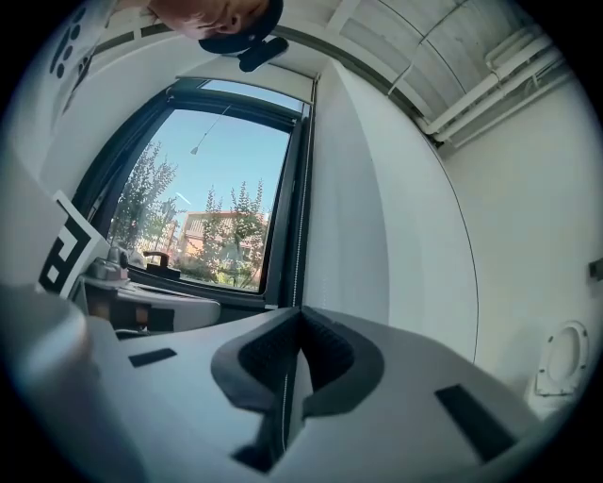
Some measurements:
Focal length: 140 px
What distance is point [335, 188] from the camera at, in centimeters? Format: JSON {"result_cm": 27.2}
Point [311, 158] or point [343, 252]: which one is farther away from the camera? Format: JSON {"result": "point [311, 158]"}
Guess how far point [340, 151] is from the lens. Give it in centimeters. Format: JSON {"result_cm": 27.5}
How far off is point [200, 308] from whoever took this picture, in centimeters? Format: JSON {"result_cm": 10.8}
